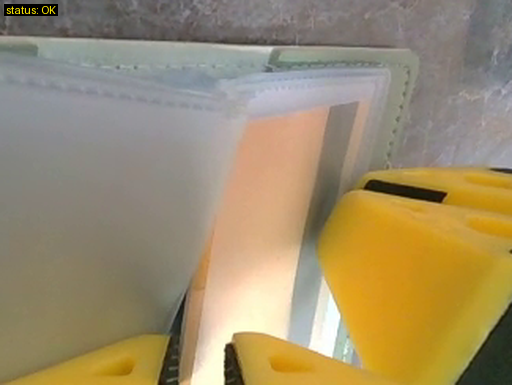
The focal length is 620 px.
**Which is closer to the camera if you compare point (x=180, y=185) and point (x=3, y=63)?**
point (x=3, y=63)

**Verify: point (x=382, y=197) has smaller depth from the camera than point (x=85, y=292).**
no

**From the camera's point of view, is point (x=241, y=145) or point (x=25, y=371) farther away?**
point (x=241, y=145)

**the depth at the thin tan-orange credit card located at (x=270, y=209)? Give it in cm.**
11.5 cm

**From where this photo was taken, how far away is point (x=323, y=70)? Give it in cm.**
11.5 cm

